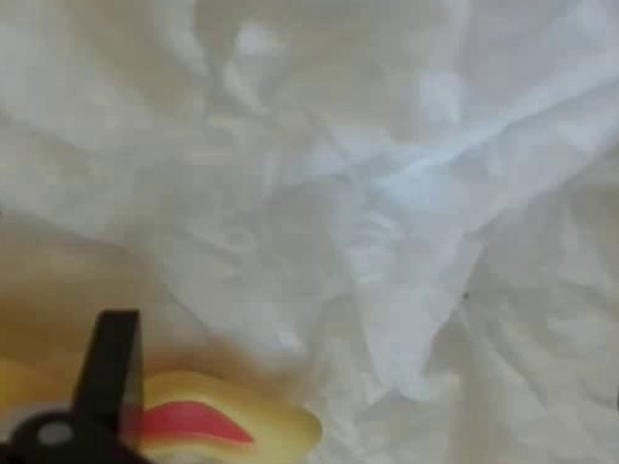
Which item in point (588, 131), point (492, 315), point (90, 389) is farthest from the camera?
point (492, 315)

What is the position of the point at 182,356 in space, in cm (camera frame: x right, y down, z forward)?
(-2.6, 2.5, 18.0)

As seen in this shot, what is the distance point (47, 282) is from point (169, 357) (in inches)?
1.19

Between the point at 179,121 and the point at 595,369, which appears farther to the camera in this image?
the point at 595,369

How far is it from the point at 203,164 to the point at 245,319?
36 mm

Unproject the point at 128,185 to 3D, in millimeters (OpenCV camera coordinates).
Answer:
(-32, -8, 157)

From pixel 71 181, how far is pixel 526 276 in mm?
97

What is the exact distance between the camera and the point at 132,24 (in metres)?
0.142

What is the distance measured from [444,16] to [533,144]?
0.032 m

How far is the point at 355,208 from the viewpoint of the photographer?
6.67 inches

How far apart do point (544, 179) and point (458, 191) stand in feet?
0.050

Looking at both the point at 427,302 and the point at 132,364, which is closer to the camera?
the point at 132,364

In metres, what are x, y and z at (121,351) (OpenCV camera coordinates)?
(-0.029, 0.018, 0.137)

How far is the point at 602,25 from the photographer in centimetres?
13.6

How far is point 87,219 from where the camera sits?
15.9 centimetres

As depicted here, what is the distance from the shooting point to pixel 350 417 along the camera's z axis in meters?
0.194

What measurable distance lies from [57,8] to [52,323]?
61 millimetres

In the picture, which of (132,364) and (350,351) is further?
(350,351)

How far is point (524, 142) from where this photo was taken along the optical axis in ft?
0.524

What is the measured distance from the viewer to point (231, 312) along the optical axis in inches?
6.95

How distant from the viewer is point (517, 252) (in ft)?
0.627

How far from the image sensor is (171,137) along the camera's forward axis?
0.153 m

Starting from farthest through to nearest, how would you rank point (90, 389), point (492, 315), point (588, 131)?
1. point (492, 315)
2. point (588, 131)
3. point (90, 389)
